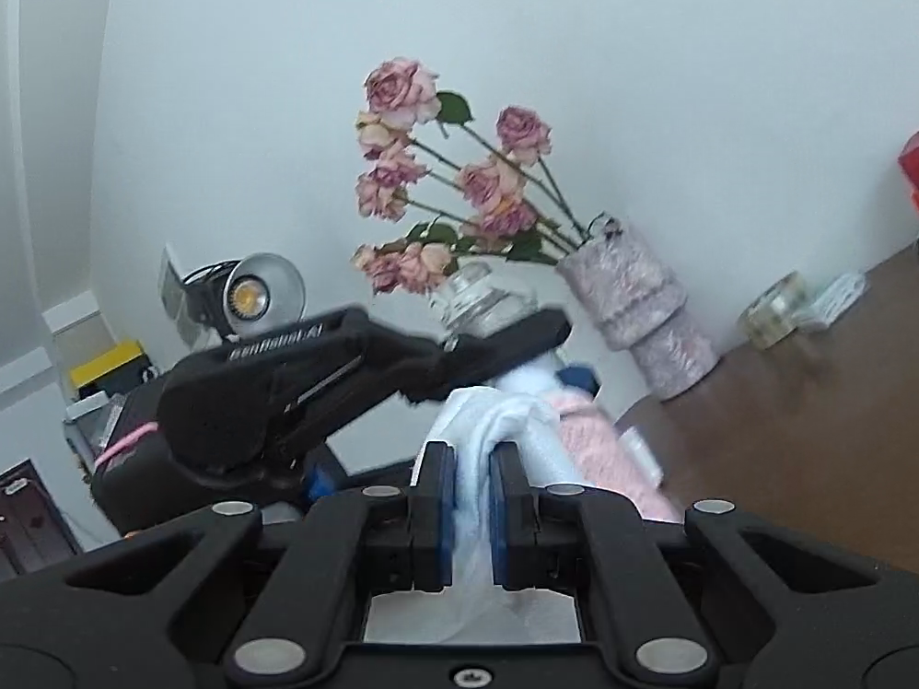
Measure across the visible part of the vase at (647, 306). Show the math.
Real size ≈ 12.1 cm
Opposite edges: (605, 340), (678, 282)
Size in pixels = √((678 − 605)² + (340 − 282)²) = 93 px
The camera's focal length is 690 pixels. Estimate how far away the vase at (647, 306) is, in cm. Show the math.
Depth = focal length × real size / size in pixels = 690 × 12.1 / 93 = 89.8 cm
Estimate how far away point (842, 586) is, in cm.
6.6
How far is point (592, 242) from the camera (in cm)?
85.3
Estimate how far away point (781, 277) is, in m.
0.791
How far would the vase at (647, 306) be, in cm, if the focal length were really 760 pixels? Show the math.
Depth = focal length × real size / size in pixels = 760 × 12.1 / 93 = 98.9 cm
